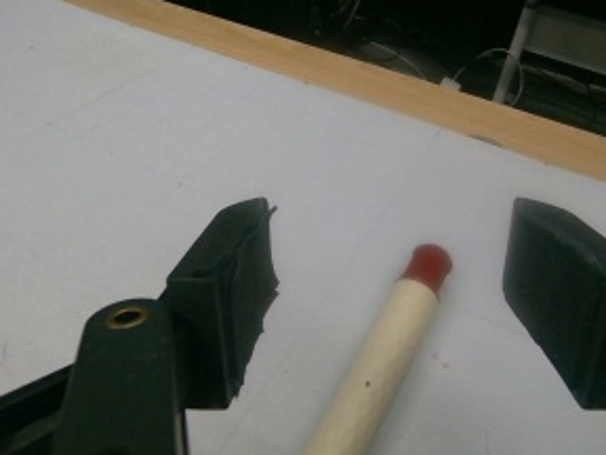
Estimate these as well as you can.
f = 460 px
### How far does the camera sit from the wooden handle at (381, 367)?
18 cm

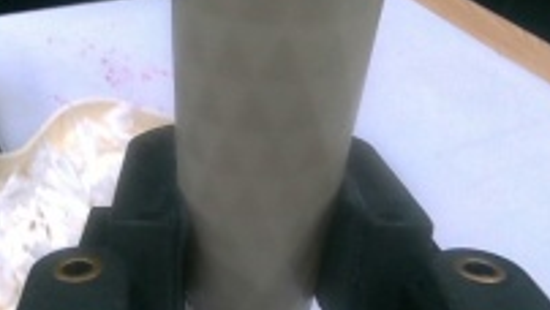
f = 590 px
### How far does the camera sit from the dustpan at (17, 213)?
28 cm

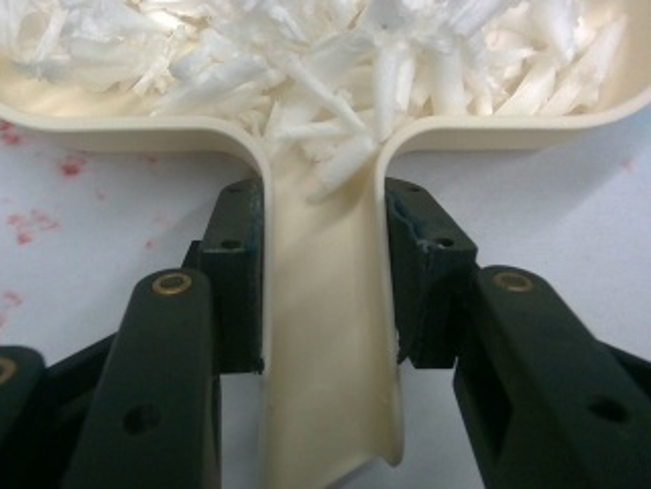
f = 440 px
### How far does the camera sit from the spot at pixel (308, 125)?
10 cm

